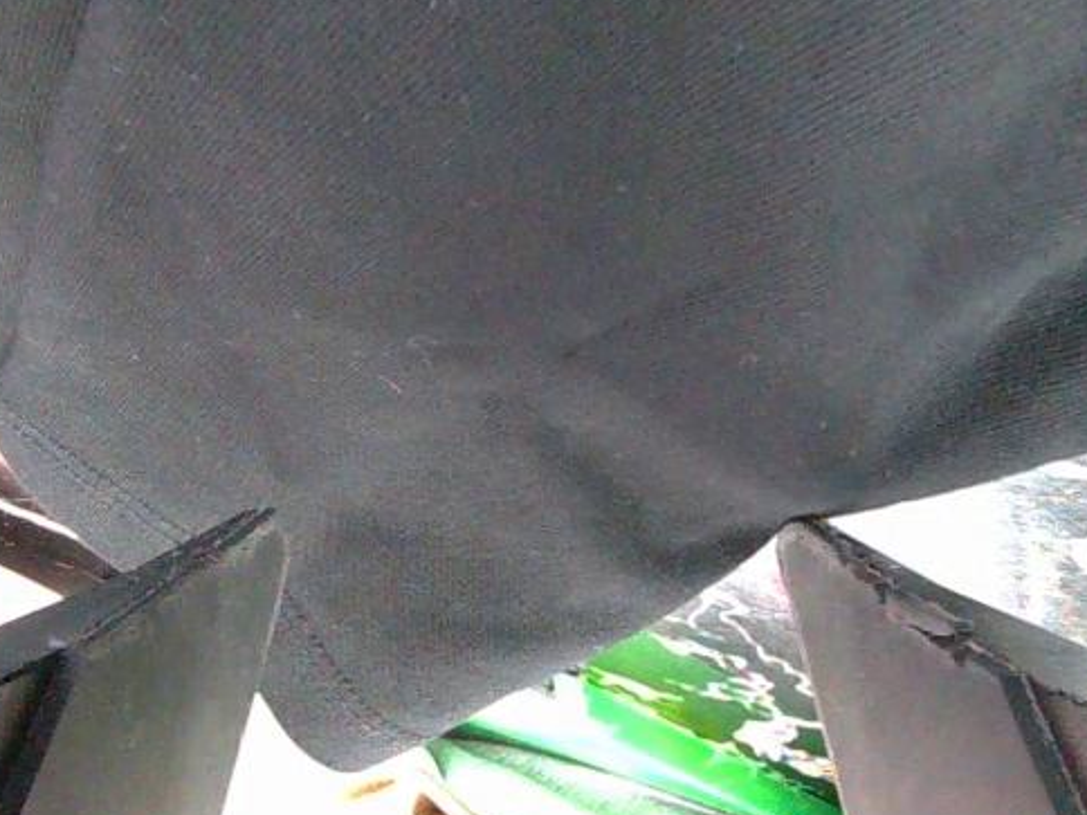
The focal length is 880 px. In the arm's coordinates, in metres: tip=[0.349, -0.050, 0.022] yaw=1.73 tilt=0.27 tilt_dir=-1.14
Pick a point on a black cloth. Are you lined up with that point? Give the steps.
Black cloth: at (564, 234)
Spot straight below the gripper: (552, 478)
Offset right in the image ~ 0.000 m
Offset up in the image ~ 0.055 m
Image right, in the arm's axes = (cos(yaw), sin(yaw)) = (cos(1.73), sin(1.73)) = (-0.159, 0.987)
Image up, in the arm's axes = (-sin(yaw), cos(yaw)) = (-0.987, -0.159)
Move = offset right * image right + offset up * image up = 0.000 * (-0.159, 0.987) + 0.055 * (-0.987, -0.159) = (-0.054, -0.009) m
New position = tip + move = (0.349, -0.050) + (-0.054, -0.009) = (0.295, -0.059) m
Distance to move = sqrt((-0.054)**2 + (-0.009)**2) = 0.055 m
Lined up (within 0.02 m)? 0.055 >= 0.02, so no
